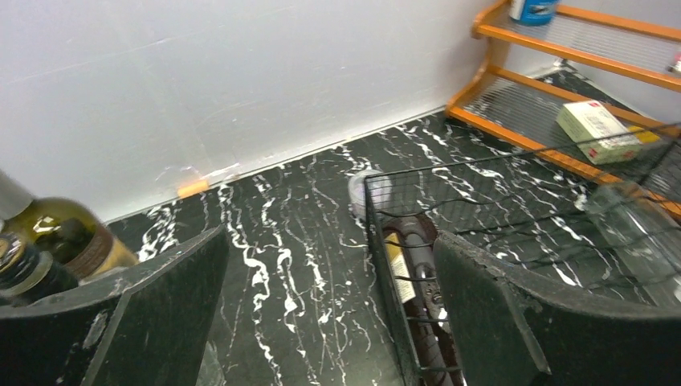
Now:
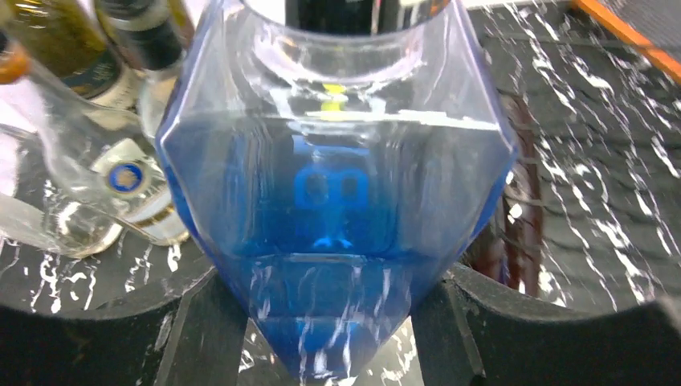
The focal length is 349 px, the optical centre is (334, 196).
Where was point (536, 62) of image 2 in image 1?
[435, 168]
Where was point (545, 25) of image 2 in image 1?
[433, 135]
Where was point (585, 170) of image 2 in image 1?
[504, 256]
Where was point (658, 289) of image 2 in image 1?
hidden
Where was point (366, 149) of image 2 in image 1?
out of view
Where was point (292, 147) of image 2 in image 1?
out of view
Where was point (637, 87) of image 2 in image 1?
[519, 168]
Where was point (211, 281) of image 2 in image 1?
on the gripper
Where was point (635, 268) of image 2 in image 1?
hidden
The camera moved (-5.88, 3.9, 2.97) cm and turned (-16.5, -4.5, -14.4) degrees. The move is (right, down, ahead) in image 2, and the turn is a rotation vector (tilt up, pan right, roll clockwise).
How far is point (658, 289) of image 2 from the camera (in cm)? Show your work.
Same point in image 1: hidden, so can't triangulate
Depth by eye ≈ 36.3 cm
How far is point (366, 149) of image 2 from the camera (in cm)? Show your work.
Same point in image 1: out of view, so can't triangulate
Depth by eye ≈ 7.0 cm
